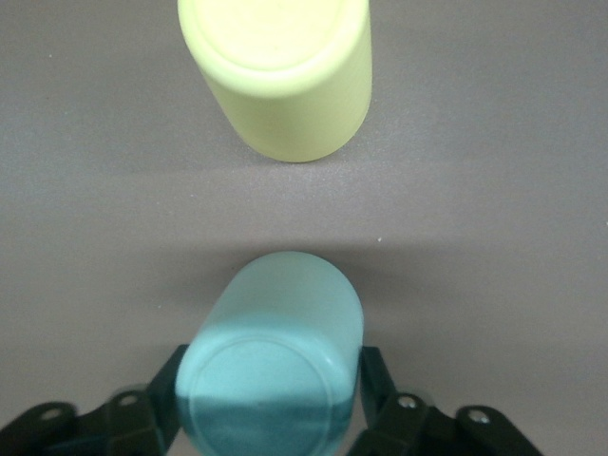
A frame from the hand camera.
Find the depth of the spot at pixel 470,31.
18.1 centimetres.

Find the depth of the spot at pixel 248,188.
19.2 centimetres.

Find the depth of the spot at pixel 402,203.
18.7 centimetres.

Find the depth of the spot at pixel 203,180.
19.3 centimetres.

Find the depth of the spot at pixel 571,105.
18.0 centimetres.

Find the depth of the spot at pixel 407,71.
18.4 centimetres.

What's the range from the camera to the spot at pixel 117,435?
9.6 centimetres.

